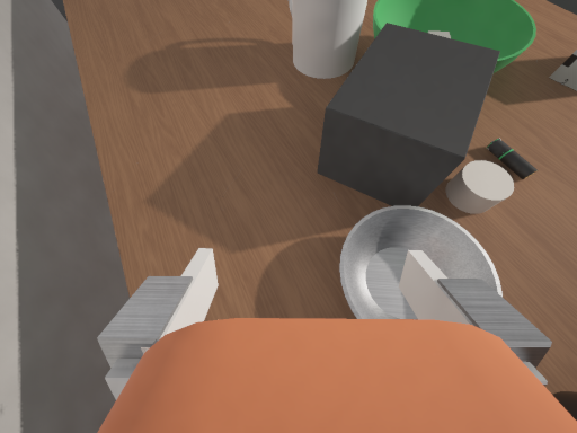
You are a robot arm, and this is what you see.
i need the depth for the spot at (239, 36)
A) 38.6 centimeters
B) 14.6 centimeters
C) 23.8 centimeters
A)
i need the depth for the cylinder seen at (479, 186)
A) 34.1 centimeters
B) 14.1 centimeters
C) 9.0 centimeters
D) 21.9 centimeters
D)
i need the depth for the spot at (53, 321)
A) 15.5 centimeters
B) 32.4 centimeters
B)
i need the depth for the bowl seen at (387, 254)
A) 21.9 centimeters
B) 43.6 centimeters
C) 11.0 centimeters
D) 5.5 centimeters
A)
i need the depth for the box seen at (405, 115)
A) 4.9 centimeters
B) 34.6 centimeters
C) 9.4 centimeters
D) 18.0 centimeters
D)
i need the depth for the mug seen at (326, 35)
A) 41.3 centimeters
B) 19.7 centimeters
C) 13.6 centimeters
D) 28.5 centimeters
D)
